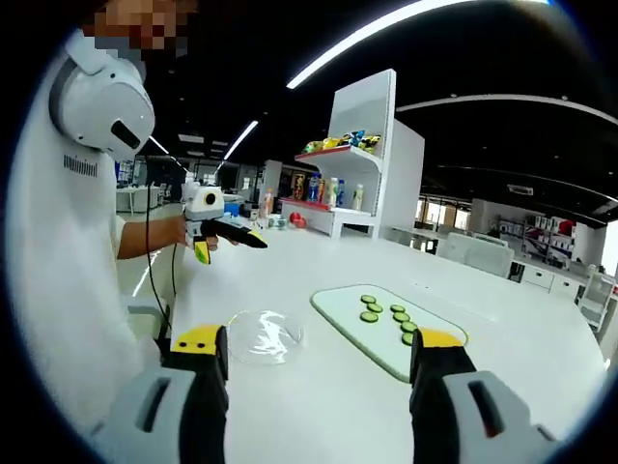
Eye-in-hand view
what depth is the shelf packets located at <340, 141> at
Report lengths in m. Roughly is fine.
about 1.2m
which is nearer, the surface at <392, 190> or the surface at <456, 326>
the surface at <456, 326>
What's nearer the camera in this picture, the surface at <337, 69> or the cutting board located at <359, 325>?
the cutting board located at <359, 325>
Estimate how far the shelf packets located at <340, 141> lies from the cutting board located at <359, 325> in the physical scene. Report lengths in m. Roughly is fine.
about 1.2m
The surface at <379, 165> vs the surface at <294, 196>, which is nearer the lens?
the surface at <379, 165>
